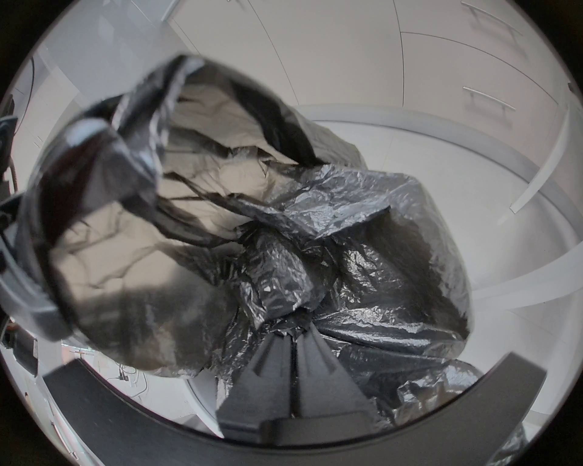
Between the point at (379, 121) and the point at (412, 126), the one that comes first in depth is the point at (412, 126).
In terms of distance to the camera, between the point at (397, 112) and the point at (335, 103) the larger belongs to the point at (335, 103).
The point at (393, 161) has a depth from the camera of 385 mm.
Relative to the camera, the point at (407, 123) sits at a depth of 366 mm.
